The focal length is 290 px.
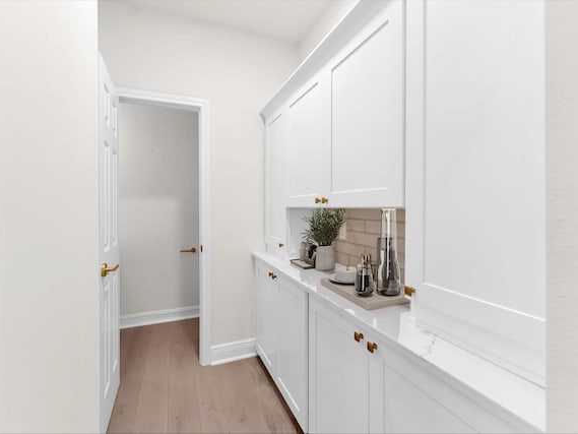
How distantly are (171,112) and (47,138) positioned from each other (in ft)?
10.4

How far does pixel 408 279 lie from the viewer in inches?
39.3

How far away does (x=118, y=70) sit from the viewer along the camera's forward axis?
2106 mm

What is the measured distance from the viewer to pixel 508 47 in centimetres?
69

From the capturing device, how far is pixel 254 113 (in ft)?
8.18

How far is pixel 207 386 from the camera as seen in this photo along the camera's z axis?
205 centimetres

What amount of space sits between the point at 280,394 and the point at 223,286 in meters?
0.92

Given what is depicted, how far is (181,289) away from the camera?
3313 mm

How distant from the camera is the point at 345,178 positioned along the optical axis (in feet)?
4.53

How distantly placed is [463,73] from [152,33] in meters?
2.28

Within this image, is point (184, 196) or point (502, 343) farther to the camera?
point (184, 196)

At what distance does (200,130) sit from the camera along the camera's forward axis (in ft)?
7.69

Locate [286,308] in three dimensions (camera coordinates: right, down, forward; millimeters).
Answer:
(-13, 559, 1761)

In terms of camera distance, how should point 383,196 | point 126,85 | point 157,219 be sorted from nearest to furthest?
1. point 383,196
2. point 126,85
3. point 157,219

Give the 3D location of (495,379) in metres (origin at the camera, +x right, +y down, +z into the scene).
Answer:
(0.48, 0.38, 0.67)

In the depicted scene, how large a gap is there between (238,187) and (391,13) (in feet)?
5.56

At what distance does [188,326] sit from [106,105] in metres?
2.31

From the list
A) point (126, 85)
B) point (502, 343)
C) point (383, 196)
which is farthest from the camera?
point (126, 85)

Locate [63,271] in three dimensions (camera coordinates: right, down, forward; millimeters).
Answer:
(-398, 97, 509)

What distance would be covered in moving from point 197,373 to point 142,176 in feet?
6.93

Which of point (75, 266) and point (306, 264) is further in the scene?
point (306, 264)

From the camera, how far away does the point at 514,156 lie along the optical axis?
681mm

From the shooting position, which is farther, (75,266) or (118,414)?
(118,414)
